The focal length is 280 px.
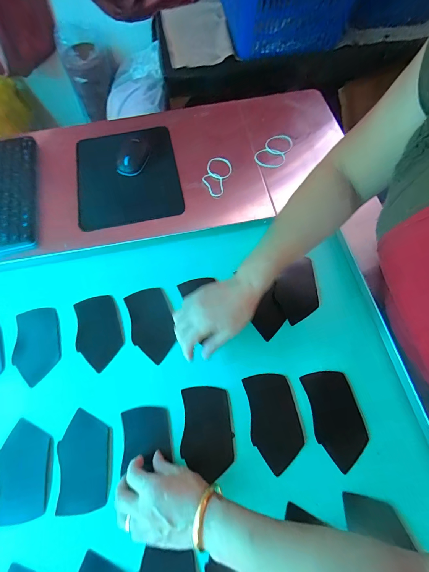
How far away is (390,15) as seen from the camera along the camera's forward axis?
887 millimetres

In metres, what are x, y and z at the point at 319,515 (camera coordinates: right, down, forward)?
(0.138, 0.305, 0.377)

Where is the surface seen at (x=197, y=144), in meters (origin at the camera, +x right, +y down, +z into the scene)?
(-0.040, -0.315, 0.616)

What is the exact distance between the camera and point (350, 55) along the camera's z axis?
94.6 centimetres

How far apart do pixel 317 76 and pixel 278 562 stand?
1.242 metres

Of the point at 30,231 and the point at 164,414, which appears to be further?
the point at 30,231

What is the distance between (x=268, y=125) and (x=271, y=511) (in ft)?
2.393

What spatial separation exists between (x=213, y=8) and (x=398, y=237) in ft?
4.064

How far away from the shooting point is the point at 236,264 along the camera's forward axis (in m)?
0.562

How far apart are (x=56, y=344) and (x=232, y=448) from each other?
335mm

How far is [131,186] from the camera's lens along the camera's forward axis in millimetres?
571

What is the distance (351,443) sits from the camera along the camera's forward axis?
1.365 feet

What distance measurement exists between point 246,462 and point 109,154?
60.6 centimetres

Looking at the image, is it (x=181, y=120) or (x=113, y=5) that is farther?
(x=113, y=5)

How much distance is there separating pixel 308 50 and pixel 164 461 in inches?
47.18

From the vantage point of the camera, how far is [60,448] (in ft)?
1.313

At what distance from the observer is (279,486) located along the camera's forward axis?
39.3 cm

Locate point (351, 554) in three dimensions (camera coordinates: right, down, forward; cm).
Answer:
(11.9, 23.5, 25.0)

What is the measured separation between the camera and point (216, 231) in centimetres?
53.8

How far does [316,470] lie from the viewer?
0.404 metres

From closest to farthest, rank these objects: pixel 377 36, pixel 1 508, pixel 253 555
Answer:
pixel 253 555 < pixel 1 508 < pixel 377 36

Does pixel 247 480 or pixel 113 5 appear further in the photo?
pixel 113 5

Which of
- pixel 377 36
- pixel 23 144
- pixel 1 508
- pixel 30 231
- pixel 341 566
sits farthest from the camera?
pixel 377 36
